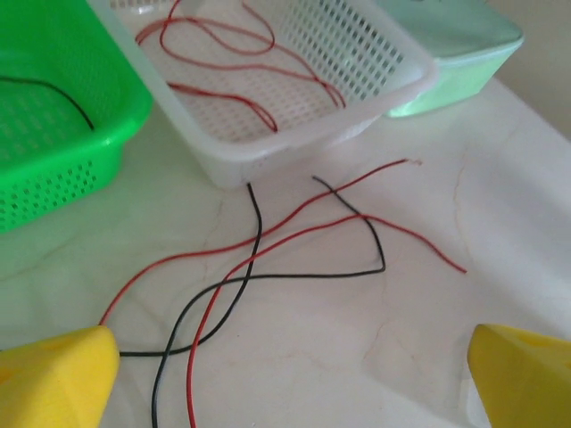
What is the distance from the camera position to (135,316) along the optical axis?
0.261 m

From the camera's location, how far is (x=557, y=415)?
0.213 feet

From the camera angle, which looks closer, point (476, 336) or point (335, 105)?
point (476, 336)

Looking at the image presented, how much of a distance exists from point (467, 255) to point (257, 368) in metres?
0.243

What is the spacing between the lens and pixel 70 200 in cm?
28.0

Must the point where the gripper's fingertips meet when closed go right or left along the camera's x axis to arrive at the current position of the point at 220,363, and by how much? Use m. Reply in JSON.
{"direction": "left", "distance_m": 0.050}

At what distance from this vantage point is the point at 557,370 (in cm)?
6.6

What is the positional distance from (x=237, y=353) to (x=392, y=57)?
0.322 m

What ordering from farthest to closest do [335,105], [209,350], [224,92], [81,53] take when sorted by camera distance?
[335,105], [224,92], [81,53], [209,350]

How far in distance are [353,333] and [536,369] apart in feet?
0.765

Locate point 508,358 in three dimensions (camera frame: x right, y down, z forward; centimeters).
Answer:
(5.0, 3.3, 7.8)

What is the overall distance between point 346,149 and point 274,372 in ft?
0.817

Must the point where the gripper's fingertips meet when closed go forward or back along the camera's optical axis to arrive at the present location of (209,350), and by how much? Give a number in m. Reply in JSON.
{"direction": "forward", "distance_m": 0.167}

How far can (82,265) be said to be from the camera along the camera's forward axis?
0.271 metres

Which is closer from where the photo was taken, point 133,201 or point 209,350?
point 209,350

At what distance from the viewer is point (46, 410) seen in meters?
0.069

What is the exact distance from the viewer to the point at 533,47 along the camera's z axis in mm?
557

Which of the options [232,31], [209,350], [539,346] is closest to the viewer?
[539,346]

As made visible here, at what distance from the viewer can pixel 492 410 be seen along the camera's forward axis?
0.280 feet

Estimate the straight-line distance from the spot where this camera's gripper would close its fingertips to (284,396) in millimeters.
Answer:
191

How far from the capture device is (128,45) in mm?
259

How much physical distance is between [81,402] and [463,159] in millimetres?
463

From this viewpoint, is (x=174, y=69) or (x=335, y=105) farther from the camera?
(x=335, y=105)

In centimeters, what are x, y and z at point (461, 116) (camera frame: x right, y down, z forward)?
(24.4, -13.5, 48.4)

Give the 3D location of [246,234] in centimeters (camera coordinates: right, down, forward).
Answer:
(-3.5, 1.9, 31.7)

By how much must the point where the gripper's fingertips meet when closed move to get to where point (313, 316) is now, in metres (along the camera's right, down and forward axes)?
(0.021, 0.051, 0.198)

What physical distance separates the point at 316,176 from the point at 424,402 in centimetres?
22.6
